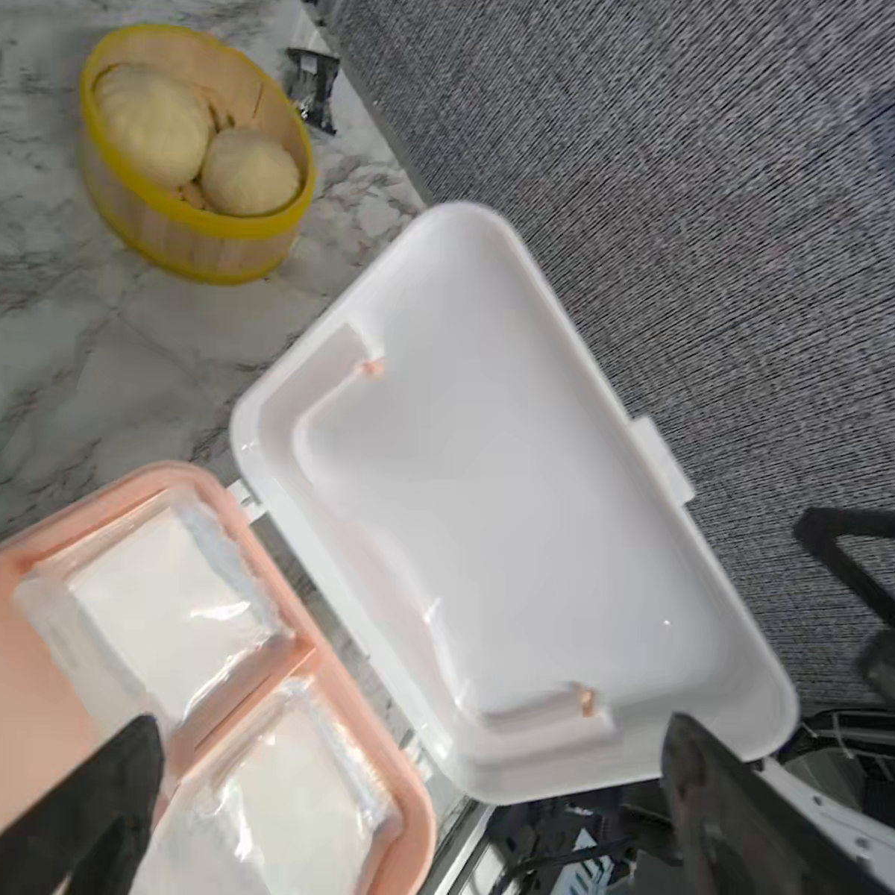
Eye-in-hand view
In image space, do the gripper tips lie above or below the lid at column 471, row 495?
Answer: Below.
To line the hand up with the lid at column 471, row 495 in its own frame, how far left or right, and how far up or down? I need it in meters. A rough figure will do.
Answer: Right by 0.03 m, down by 0.02 m.
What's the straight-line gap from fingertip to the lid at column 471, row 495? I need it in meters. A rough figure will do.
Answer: 0.13 m.
